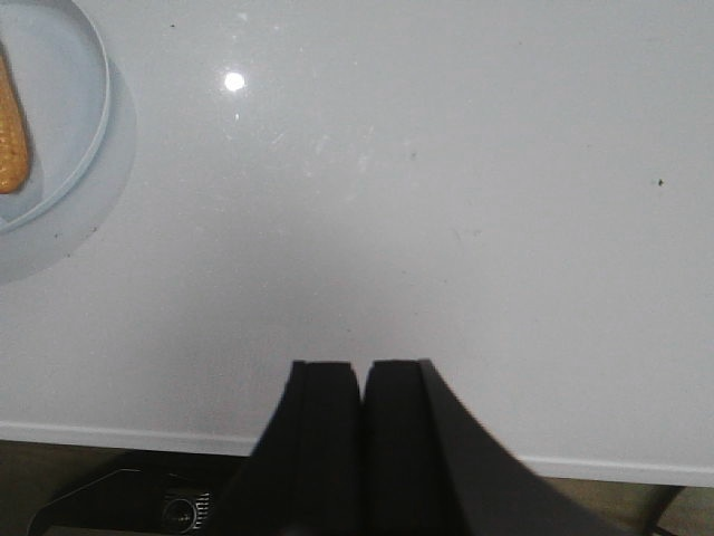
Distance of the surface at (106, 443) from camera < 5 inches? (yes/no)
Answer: No.
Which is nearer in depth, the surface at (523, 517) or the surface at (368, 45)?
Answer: Of the surface at (523, 517) and the surface at (368, 45), the lower depth value goes to the surface at (523, 517).
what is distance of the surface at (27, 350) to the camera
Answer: Seen from the camera, the surface at (27, 350) lies at a depth of 12.6 inches.
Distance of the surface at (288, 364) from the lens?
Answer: The z-distance from the camera to the surface at (288, 364) is 12.5 inches.
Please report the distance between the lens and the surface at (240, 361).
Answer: From the lens, the surface at (240, 361) is about 12.5 inches away.
